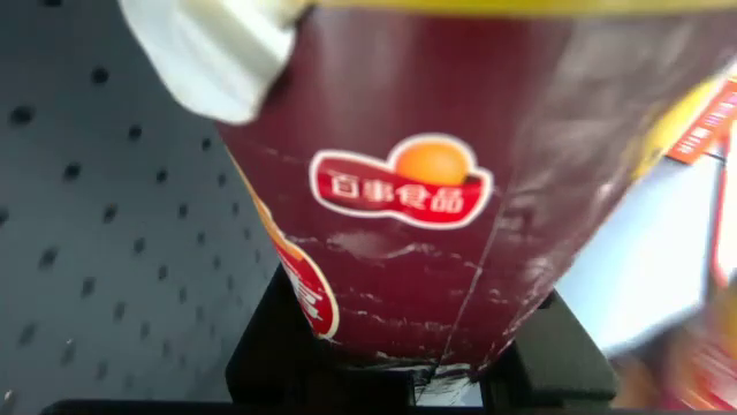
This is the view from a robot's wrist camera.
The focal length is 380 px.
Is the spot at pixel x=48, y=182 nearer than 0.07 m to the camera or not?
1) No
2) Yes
1
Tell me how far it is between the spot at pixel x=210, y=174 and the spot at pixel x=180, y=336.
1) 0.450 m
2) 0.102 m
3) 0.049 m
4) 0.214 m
2
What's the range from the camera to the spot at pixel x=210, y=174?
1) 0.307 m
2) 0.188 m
2
